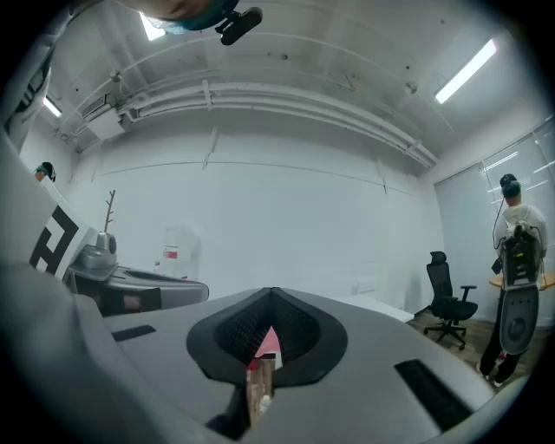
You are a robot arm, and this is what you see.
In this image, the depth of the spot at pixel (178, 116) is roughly 1.4 meters.
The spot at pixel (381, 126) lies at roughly 1.2 meters from the camera.
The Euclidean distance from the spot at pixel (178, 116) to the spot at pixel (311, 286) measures 2.9 meters.
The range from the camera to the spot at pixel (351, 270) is 1.3 meters.
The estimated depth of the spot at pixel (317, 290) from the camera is 1.2 meters.
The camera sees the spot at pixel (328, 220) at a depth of 1.3 meters.
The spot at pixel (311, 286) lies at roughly 1.2 meters from the camera.
